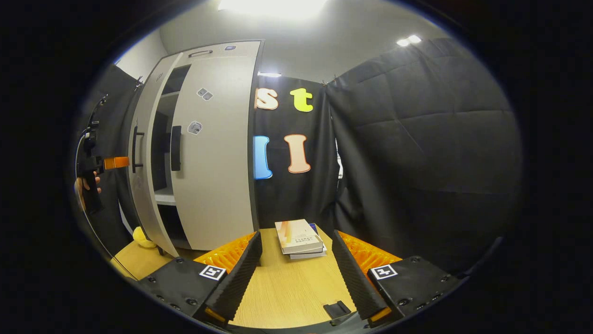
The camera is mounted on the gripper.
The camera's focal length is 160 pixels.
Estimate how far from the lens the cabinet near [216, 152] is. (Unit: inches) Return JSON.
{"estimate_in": 15.0}

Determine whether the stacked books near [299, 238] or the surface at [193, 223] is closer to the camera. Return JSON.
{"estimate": "surface at [193, 223]"}

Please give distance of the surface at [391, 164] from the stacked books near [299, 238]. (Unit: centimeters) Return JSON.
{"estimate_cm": 60.4}

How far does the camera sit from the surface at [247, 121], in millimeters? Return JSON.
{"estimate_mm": 408}

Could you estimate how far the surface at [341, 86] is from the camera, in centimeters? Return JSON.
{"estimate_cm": 97.6}

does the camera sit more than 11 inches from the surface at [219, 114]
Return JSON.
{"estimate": true}

